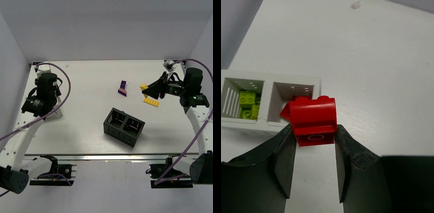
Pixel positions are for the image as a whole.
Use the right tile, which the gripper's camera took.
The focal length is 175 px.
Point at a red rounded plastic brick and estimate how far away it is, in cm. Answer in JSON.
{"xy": [313, 117], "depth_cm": 12.3}
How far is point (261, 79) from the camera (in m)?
0.318
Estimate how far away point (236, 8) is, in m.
0.475
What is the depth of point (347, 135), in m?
0.112
